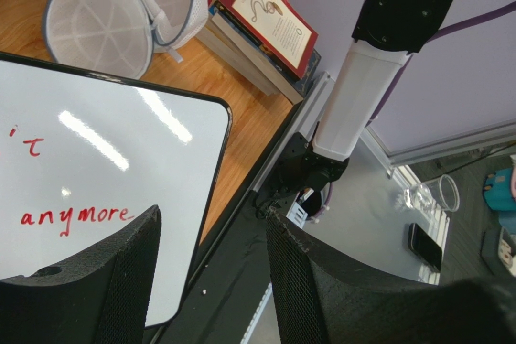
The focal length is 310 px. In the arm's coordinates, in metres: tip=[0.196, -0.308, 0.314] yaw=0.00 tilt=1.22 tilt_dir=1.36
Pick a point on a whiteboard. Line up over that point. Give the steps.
Whiteboard: pixel (81, 141)
Spot straight below the gripper: (99, 247)
Offset right in the image ≈ -0.051 m
Offset up in the image ≈ 0.077 m
Image right, in the arm's axes = (cos(yaw), sin(yaw)) = (cos(0.00), sin(0.00)) = (1.000, 0.000)
Image up, in the arm's axes = (-sin(yaw), cos(yaw)) = (0.000, 1.000)
Move = offset right × image right + offset up × image up = -0.051 × (1.000, 0.000) + 0.077 × (0.000, 1.000) = (-0.051, 0.077) m
Target = tip + move = (0.196, -0.308) + (-0.051, 0.077) = (0.145, -0.231) m
Length of the move = √((-0.051)² + 0.077²) = 0.092 m
Already lined up (within 0.02 m)? 0.092 ≥ 0.02, so no
